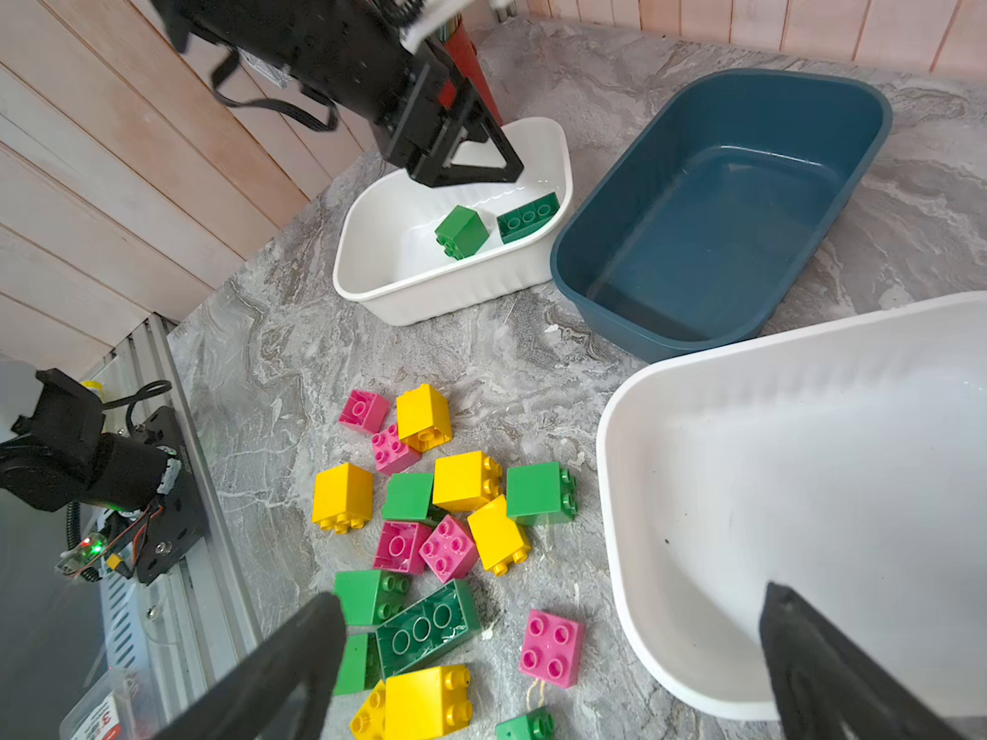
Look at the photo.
Suppose a calibration error shifted a marker from the yellow brick at column 345, row 483 to the pink brick at column 552, row 652. In which direction is the shift, left or right?
right

If this image had been mistakenly mirrored left-to-right, on which side of the pink brick at column 552, row 652 would the yellow brick at column 345, row 483 appear, right or left?
right

